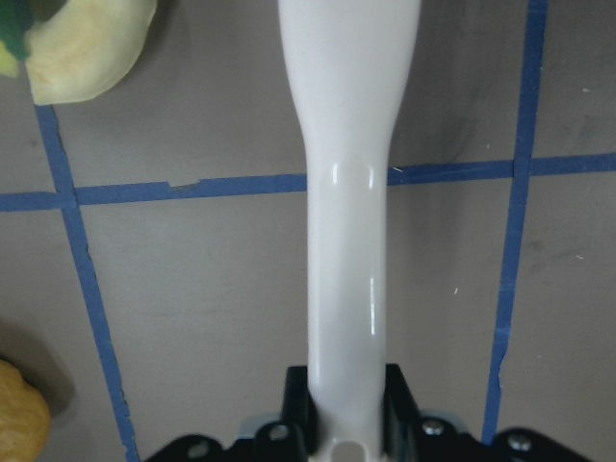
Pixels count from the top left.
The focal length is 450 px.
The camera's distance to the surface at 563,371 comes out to 29.2 centimetres.
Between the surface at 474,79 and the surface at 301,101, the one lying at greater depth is the surface at 474,79.
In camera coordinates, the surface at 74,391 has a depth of 28.0 centimetres.
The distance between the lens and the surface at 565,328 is 28.0 centimetres.
